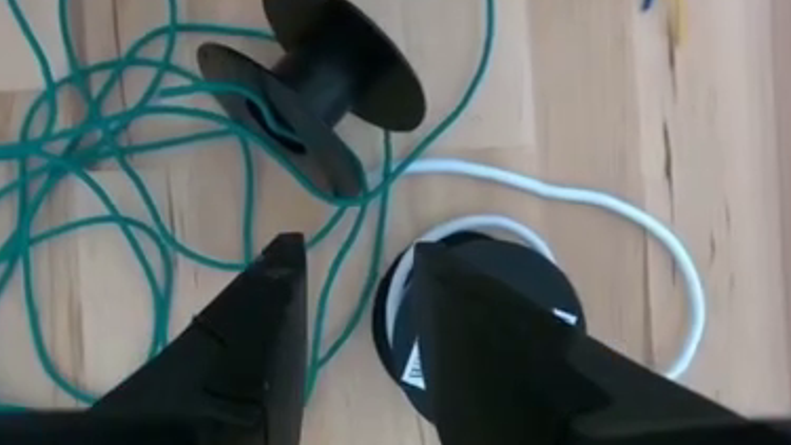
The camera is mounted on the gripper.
**Question:** How far does the hand have to reach forward to get level with the small black spool at (340, 72) in cm? Roughly is fine. Don't use digits.
**Answer:** Nine centimetres

